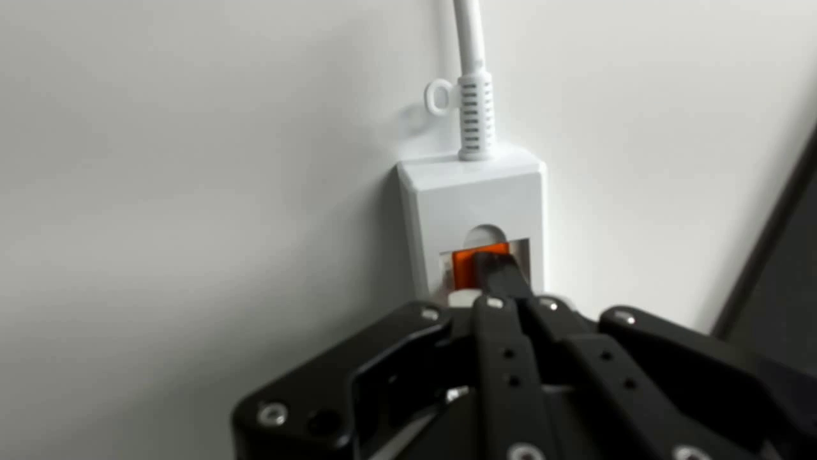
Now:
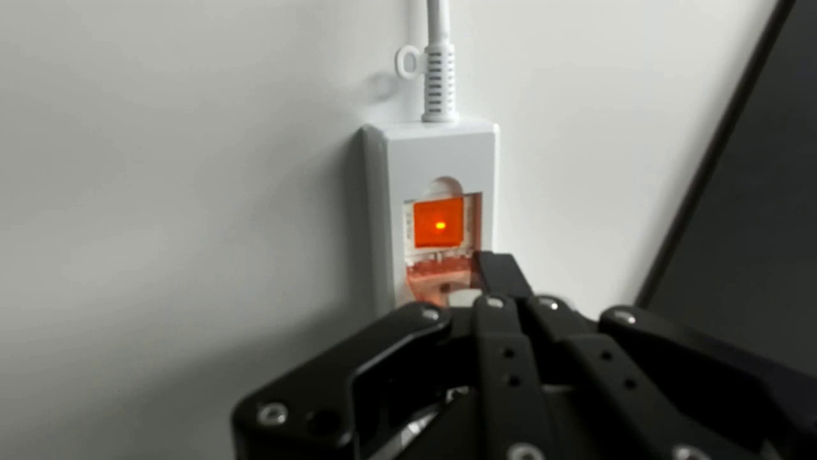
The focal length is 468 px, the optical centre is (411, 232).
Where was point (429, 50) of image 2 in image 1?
[462, 81]
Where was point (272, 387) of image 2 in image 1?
on the gripper
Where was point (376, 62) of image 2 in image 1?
[408, 93]
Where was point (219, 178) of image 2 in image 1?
[253, 226]
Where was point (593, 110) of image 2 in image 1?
[666, 121]
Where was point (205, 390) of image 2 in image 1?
hidden
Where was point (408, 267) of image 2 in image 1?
hidden
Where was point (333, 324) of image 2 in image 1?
hidden
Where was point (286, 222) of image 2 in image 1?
[323, 266]
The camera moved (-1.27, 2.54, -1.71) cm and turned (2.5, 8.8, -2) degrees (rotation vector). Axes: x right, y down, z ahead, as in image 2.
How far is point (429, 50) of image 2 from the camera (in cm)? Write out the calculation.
In image 1: (462, 81)
Lens distortion: small
Corrected for the turn = (462, 81) rotated by (-2.5, -8.8, 2) degrees = (395, 105)
Disparity in y = 105 - 50 = 55 px
Pixels from centre = 105 - 232 = -127 px
Depth = (focal length * move down - pixels from centre * move ahead) / disparity = (468 * 2.54 - (-127) * (-1.71)) / 55 = (1188.72 - 217.17) / 55 = 971.55 / 55 = 17.7 cm
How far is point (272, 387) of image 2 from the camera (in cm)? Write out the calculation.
In image 1: it moves with the camera, so can't triangulate
Estimated depth ~ 9.3 cm
